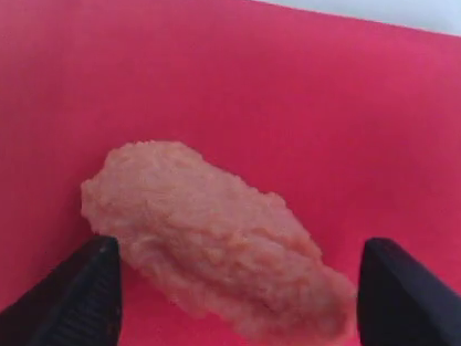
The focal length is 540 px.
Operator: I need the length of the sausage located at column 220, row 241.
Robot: I make the sausage located at column 220, row 241 about 7.0 cm.
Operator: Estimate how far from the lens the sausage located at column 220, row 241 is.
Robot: It's 12.0 cm away.
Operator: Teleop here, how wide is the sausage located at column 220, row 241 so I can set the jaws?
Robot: Looks like 3.3 cm.
